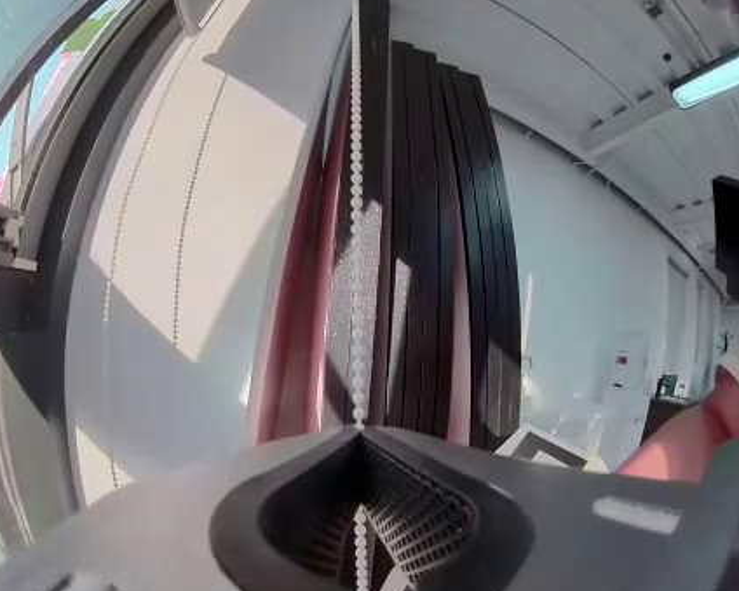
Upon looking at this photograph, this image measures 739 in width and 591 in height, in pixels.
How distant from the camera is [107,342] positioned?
21.4cm

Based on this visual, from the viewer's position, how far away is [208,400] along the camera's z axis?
239mm

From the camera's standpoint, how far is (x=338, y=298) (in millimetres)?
323

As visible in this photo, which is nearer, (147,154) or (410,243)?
(147,154)

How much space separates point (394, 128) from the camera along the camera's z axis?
0.48 metres

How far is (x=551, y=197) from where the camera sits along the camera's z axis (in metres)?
1.72

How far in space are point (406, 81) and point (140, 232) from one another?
0.60 m

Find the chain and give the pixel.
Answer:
(356, 208)

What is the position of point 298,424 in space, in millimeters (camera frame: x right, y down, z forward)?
(-87, 162, 299)

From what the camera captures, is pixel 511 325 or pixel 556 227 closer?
pixel 511 325

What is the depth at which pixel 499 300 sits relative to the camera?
1.644 feet

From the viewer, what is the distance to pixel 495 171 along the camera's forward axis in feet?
1.73

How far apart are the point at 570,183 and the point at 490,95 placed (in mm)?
980

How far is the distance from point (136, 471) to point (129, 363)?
138 mm

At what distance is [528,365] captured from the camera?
154.9 centimetres

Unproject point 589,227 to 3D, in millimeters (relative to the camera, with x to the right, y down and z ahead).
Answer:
(1833, -569, 1816)

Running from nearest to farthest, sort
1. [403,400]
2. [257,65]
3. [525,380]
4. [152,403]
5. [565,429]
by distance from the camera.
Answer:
[152,403] → [257,65] → [403,400] → [565,429] → [525,380]

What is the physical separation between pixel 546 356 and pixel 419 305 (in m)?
1.63
